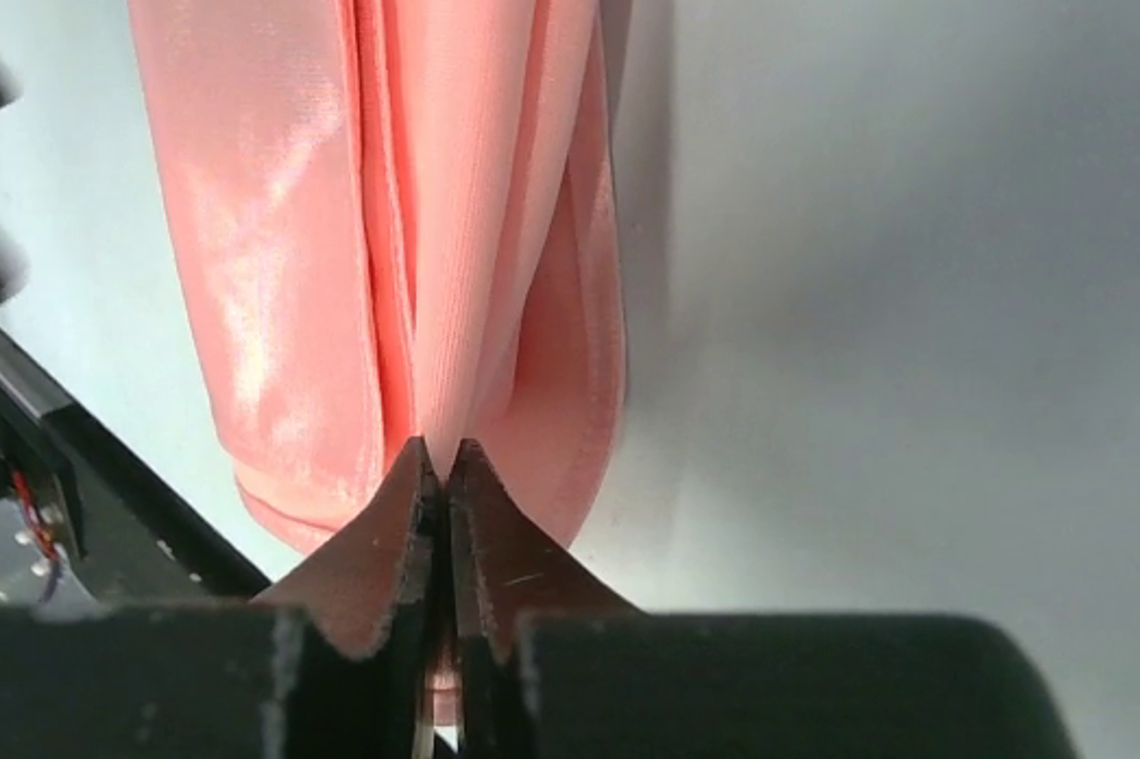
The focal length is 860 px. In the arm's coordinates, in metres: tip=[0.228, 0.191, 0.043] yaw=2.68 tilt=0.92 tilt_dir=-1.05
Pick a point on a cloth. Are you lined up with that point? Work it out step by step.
Cloth: at (402, 153)
Spot straight below the gripper: (527, 411)
Error right in the picture ≈ -0.032 m
Error up in the picture ≈ 0.044 m
Picture right, in the arm's axes = (cos(yaw), sin(yaw)) = (cos(2.68), sin(2.68)) = (-0.895, 0.445)
Picture up, in the arm's axes = (-sin(yaw), cos(yaw)) = (-0.445, -0.895)
Move = error right × picture right + error up × picture up = -0.032 × (-0.895, 0.445) + 0.044 × (-0.445, -0.895) = (0.009, -0.054) m
Goal = tip + move = (0.228, 0.191) + (0.009, -0.054) = (0.237, 0.137) m
Distance to move = √(0.009² + (-0.054)²) = 0.055 m
Lined up (within 0.02 m)? 0.055 ≥ 0.02, so no
